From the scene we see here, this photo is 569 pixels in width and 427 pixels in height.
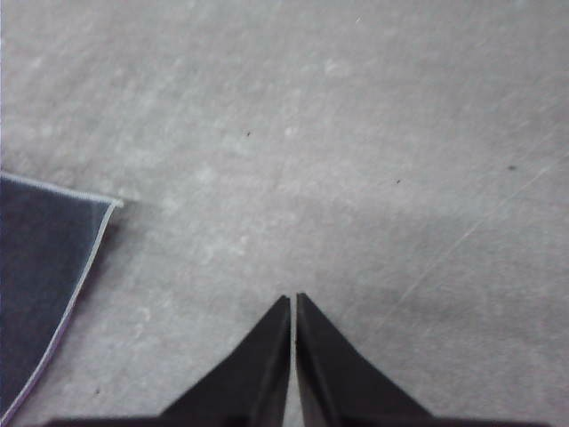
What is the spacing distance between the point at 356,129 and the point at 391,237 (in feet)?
0.361

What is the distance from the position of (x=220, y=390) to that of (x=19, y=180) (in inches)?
15.62

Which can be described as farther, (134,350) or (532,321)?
(134,350)

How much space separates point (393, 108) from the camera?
366 millimetres

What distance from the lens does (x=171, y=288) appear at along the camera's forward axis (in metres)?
0.307

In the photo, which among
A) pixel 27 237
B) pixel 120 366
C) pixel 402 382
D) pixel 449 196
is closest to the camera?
pixel 402 382

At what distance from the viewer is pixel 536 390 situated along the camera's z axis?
0.242m

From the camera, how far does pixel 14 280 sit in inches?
12.92

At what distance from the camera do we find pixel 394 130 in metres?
0.353

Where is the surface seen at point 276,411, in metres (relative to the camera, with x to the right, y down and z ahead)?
(-0.003, 0.043, 0.088)

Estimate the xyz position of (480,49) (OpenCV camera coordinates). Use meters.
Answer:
(0.180, -0.156, 0.387)

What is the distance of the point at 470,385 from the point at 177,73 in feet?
1.276

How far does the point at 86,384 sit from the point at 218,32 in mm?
371

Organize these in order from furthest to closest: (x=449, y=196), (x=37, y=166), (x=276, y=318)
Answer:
(x=37, y=166), (x=449, y=196), (x=276, y=318)

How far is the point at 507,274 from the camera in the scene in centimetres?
27.9

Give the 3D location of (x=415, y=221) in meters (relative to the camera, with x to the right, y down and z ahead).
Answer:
(0.094, 0.007, 0.308)

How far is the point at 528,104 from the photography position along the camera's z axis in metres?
0.347

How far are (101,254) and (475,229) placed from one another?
0.293m

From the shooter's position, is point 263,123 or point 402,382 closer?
point 402,382

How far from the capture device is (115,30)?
1.587ft

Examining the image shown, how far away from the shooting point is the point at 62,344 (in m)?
0.296

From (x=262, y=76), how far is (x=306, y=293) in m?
0.233
